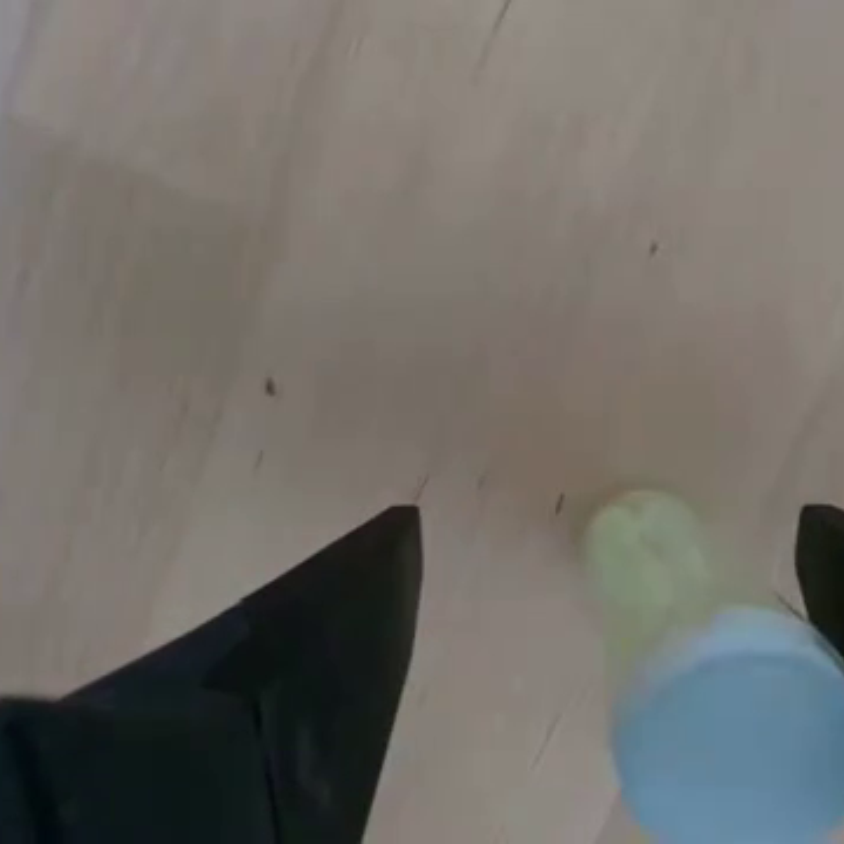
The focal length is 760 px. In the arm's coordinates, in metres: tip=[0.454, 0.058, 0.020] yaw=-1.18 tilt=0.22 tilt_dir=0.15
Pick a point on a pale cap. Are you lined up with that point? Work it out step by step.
Pale cap: pixel (739, 713)
Where the gripper would land: (595, 539)
Gap right in the image ≈ 0.009 m
Gap up in the image ≈ -0.006 m
Image right, in the arm's axes = (cos(yaw), sin(yaw)) = (cos(-1.18), sin(-1.18)) = (0.381, -0.925)
Image up, in the arm's axes = (-sin(yaw), cos(yaw)) = (0.925, 0.381)
Move = gap right × image right + gap up × image up = 0.009 × (0.381, -0.925) + (-0.006) × (0.925, 0.381) = (-0.002, -0.011) m
New position = tip + move = (0.454, 0.058) + (-0.002, -0.011) = (0.452, 0.047) m
Distance to move = √((-0.002)² + (-0.011)²) = 0.011 m
Lined up (within 0.02 m)? 0.011 < 0.02, so yes
